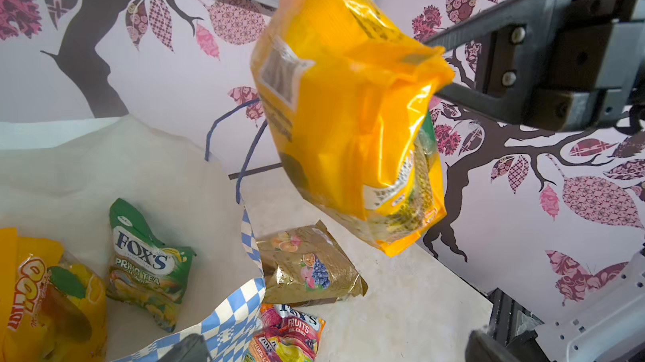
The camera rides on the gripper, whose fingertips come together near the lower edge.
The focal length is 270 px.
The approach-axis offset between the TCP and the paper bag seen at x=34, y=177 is 20 centimetres.
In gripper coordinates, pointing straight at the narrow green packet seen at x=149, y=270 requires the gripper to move down.
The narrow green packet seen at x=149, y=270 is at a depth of 35 centimetres.
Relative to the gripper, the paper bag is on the left.
